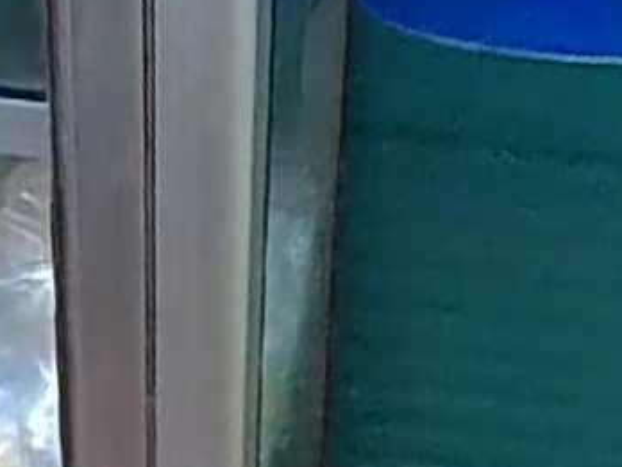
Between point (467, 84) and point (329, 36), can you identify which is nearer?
point (329, 36)

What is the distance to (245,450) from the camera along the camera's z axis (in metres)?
0.48

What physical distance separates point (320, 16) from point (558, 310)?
340mm

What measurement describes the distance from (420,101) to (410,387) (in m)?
0.25

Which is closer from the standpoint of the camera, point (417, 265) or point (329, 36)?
point (329, 36)

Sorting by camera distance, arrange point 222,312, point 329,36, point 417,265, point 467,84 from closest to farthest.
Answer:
point 222,312, point 329,36, point 467,84, point 417,265

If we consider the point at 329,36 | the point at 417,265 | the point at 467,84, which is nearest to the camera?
the point at 329,36

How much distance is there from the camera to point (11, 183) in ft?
2.08

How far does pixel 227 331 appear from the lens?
45.0cm

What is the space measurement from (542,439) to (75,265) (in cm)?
54.4

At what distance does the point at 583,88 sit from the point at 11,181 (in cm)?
31.0

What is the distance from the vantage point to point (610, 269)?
2.760 feet

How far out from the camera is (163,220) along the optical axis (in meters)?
0.42

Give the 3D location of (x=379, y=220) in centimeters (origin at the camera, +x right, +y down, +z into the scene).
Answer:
(4.3, -0.8, 82.4)

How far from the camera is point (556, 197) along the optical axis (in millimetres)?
805

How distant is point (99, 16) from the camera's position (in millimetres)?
528

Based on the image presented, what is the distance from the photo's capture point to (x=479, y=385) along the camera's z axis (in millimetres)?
905

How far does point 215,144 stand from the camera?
399 millimetres

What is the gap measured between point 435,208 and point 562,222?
3.17 inches

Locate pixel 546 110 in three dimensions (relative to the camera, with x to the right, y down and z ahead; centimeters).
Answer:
(13.3, -7.0, 74.2)

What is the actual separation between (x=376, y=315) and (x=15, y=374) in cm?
34.4

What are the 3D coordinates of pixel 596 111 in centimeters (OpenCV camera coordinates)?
(16.4, -7.0, 74.8)
